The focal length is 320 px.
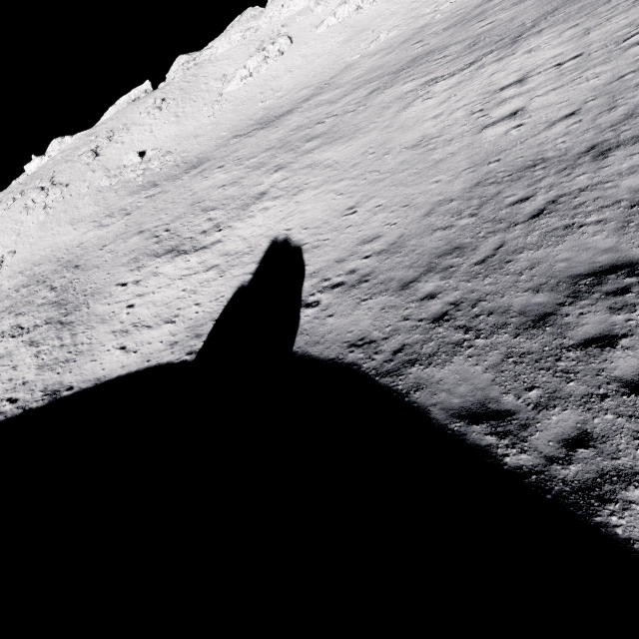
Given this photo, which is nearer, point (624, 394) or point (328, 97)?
point (624, 394)

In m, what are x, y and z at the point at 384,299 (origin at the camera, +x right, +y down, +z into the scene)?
(2.13, -0.67, 10.38)

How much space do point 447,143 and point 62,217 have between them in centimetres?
4680

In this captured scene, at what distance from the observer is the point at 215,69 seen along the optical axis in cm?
5341

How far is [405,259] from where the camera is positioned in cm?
1129

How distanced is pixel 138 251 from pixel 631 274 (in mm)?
28503

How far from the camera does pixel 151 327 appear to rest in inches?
693

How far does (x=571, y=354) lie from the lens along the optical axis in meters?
5.83

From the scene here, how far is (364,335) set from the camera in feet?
31.7

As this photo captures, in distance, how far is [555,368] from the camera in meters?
5.81

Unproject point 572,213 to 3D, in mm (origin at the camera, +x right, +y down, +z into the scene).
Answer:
(6517, -2738, 8227)

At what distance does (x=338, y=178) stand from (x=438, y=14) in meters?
32.5

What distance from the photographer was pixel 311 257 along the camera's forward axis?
50.0ft

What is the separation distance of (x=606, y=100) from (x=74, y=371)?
2573 centimetres

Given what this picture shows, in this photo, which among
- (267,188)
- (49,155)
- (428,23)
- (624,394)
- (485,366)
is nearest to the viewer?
(624,394)

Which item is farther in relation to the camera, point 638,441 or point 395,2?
point 395,2

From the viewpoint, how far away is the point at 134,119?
167ft

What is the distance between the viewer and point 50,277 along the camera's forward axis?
1167 inches

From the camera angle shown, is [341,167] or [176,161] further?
[176,161]

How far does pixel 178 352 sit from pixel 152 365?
147 cm

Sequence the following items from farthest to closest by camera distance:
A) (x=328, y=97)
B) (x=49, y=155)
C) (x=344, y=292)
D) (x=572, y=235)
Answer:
(x=49, y=155), (x=328, y=97), (x=344, y=292), (x=572, y=235)

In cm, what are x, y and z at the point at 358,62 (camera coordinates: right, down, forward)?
(470, -3063, 3806)

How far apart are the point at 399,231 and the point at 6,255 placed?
165ft
